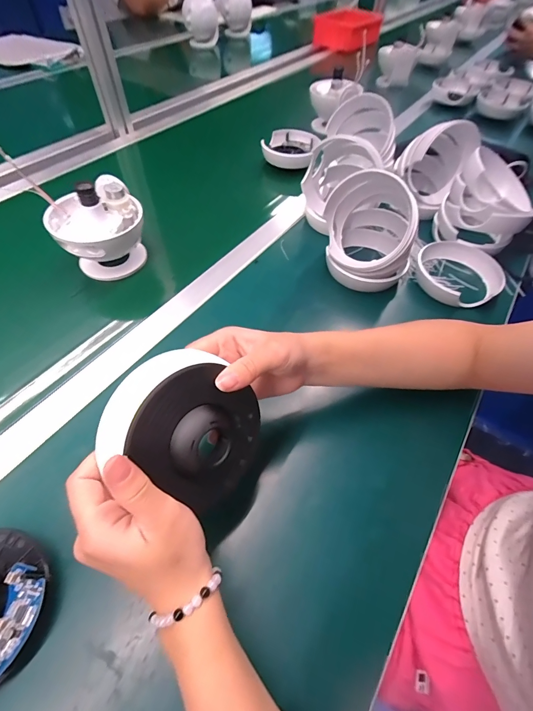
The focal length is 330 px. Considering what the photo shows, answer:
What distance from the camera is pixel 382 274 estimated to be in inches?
17.47

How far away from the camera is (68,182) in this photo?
2.447 feet

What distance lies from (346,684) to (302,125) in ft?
3.27

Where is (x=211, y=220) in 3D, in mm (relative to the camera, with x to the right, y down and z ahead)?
(-140, -341, 829)

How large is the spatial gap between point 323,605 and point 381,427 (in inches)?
7.05

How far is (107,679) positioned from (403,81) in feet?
4.81

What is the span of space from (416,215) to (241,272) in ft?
0.79

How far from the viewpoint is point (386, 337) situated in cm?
30.6

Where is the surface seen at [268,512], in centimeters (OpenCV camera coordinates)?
(0.2, 14.8, 30.7)

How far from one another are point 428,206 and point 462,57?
4.513 ft

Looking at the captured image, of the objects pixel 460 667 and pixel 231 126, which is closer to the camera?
pixel 460 667

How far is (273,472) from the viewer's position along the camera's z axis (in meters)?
0.33

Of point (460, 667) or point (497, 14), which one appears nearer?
point (460, 667)

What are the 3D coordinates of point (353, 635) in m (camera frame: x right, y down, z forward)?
(0.066, 0.212, 0.248)

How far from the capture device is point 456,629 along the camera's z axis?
33.1 centimetres

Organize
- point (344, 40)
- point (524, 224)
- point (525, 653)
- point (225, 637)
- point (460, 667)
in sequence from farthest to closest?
point (344, 40) → point (524, 224) → point (460, 667) → point (525, 653) → point (225, 637)

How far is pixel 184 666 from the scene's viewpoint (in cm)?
18.4

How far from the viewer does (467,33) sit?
127.6 cm

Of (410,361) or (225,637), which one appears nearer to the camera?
(225,637)

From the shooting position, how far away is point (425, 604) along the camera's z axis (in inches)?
13.76

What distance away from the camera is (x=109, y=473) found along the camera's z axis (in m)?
0.17

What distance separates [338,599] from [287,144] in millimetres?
783

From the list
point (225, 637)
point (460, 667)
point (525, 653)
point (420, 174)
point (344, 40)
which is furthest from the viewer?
point (344, 40)
